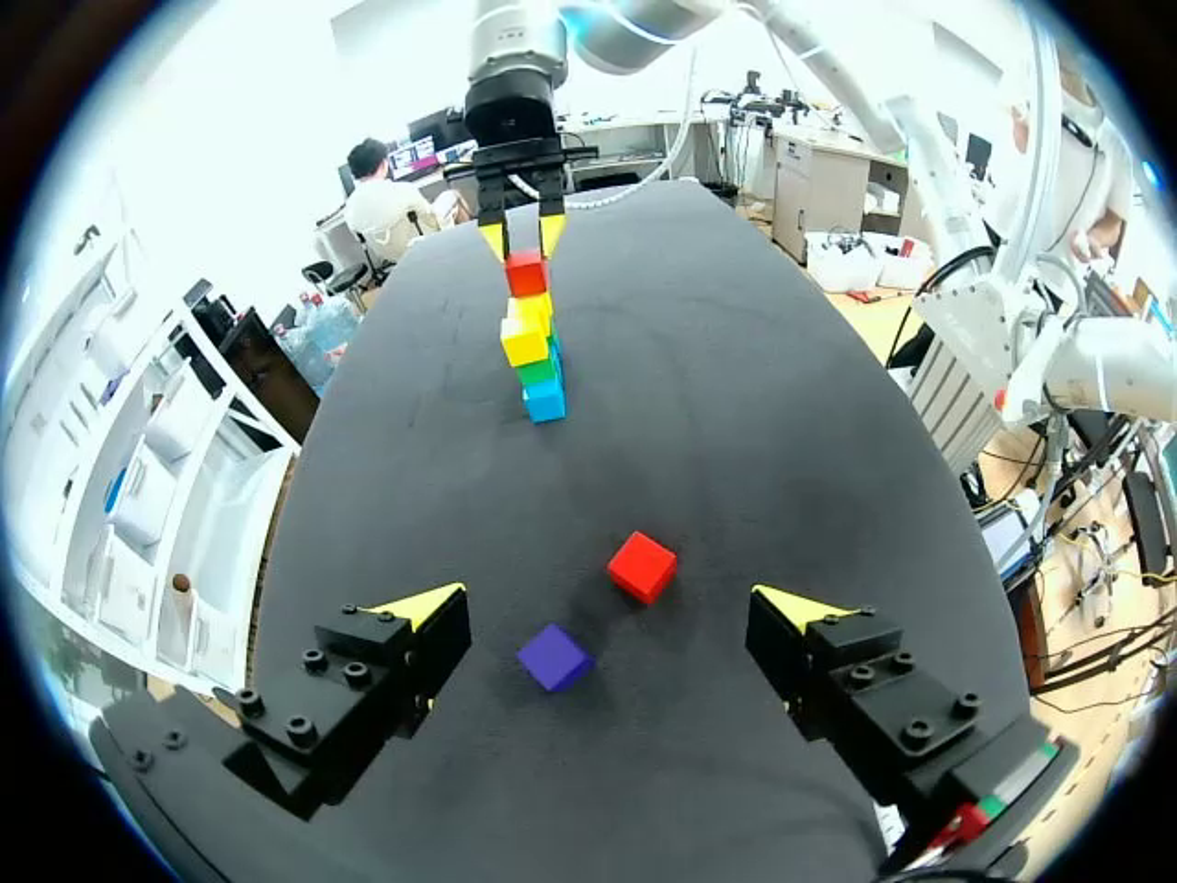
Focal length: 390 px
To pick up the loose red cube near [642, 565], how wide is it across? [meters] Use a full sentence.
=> The width of the loose red cube near [642, 565] is 0.037 m.
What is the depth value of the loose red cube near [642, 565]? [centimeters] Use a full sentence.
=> The loose red cube near [642, 565] is at a depth of 22.5 cm.
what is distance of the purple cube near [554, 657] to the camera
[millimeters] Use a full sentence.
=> Relative to the camera, the purple cube near [554, 657] sits at a depth of 196 mm.
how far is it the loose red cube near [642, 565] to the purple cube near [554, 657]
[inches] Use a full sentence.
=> The Euclidean distance from the loose red cube near [642, 565] to the purple cube near [554, 657] measures 3.0 in.
